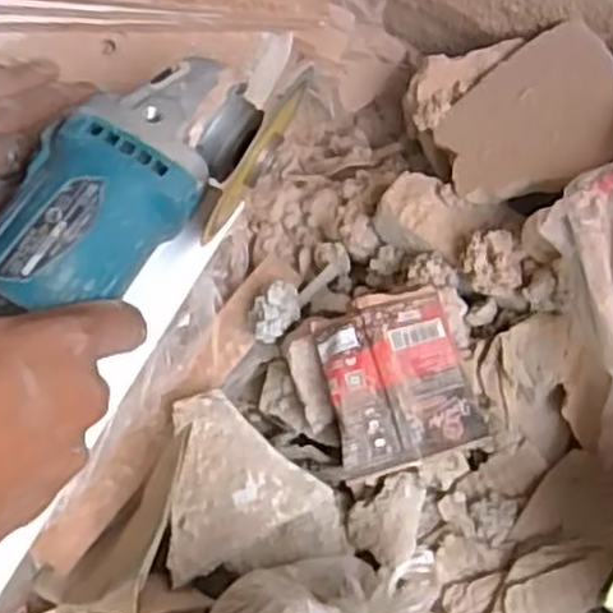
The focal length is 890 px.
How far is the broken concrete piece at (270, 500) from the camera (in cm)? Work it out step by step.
Opposite edges: (214, 390), (214, 572)
Actual span ≈ 11.4 cm
Span in the image = 572 - 390 = 182 px
Depth = focal length × actual span / span in the image = 890 × 11.4 / 182 = 55.7 cm
